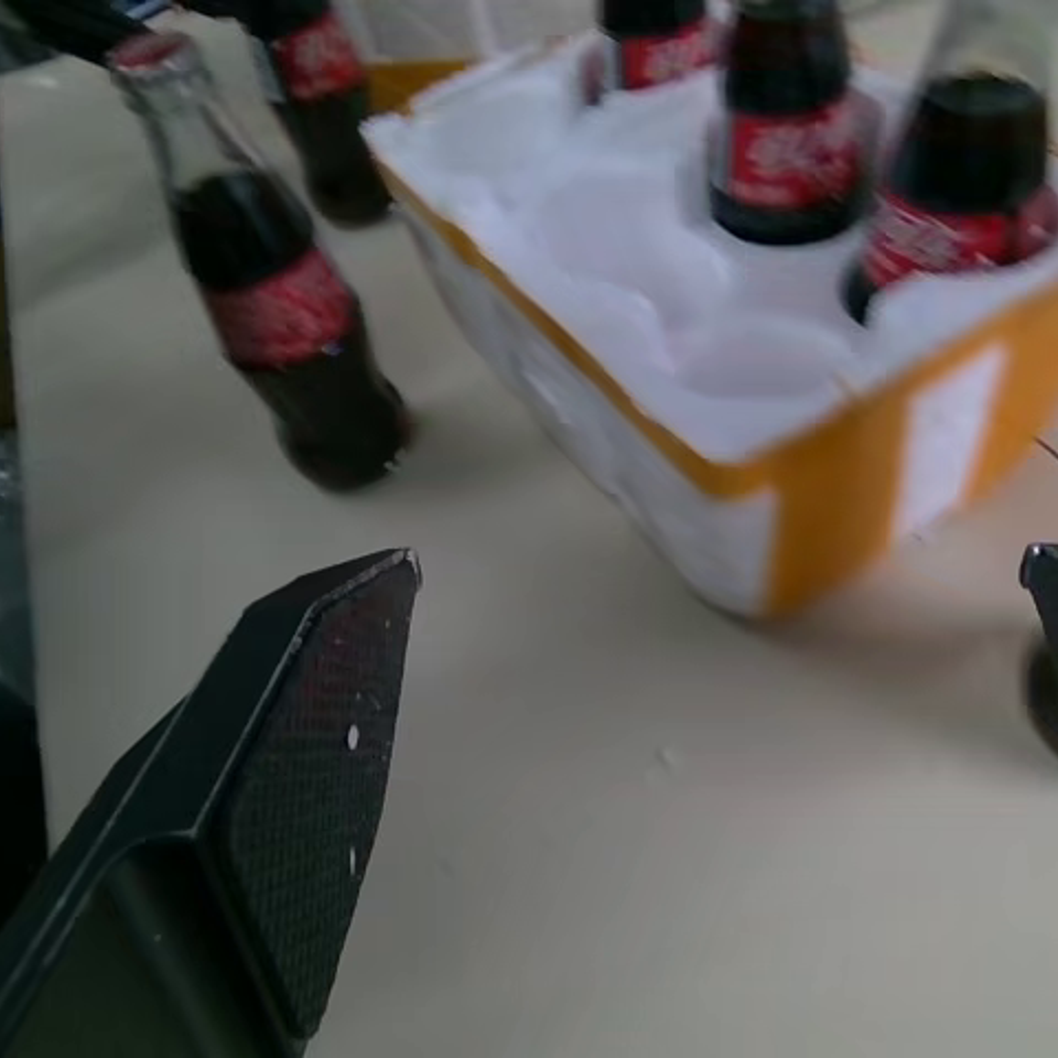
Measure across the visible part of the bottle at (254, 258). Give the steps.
Physical span ≈ 4.5 cm
Opposite edges: (200, 290), (312, 224)
Span in the image = √((312 - 200)² + (290 - 224)²) = 130 px
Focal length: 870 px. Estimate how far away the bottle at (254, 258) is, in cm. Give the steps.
Depth = focal length × physical span / span in the image = 870 × 4.5 / 130 = 30.1 cm
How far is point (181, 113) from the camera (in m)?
0.270
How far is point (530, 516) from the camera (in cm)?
34.6
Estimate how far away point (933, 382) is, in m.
0.242
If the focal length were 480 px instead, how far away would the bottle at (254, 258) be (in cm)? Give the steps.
Depth = focal length × physical span / span in the image = 480 × 4.5 / 130 = 16.6 cm
